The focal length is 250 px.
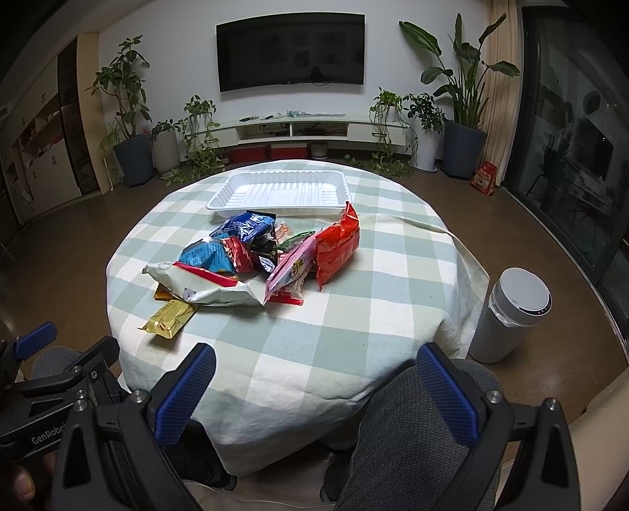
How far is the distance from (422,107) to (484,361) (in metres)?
2.216

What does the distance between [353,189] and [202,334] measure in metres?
0.453

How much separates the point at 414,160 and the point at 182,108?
7.933ft

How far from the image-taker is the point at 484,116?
6.067ft

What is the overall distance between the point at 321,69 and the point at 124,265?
2323 mm

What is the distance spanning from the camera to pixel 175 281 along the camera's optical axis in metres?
0.265

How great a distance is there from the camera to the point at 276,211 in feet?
1.437

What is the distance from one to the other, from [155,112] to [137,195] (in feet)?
2.990

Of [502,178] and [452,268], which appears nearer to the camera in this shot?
[452,268]

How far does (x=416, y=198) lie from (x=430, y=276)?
0.904 feet

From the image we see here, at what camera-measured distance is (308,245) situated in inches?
12.09

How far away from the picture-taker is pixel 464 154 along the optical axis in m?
2.011

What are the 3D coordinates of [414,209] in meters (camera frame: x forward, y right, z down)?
(0.494, 0.214, -0.101)

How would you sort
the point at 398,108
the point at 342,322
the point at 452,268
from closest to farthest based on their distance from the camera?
the point at 342,322, the point at 452,268, the point at 398,108

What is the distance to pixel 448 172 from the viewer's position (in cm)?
223.8

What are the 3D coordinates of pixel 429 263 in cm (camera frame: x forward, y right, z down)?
(35.9, 18.2, 1.1)

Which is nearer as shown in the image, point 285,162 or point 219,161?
point 285,162

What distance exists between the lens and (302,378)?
21.8cm

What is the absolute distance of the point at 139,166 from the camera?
6.399 feet

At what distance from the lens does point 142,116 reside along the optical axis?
1785 mm

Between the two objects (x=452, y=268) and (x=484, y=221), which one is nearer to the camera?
(x=452, y=268)

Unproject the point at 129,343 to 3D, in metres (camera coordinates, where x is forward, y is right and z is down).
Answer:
(0.236, -0.242, 0.109)

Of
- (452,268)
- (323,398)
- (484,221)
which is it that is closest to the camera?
(323,398)
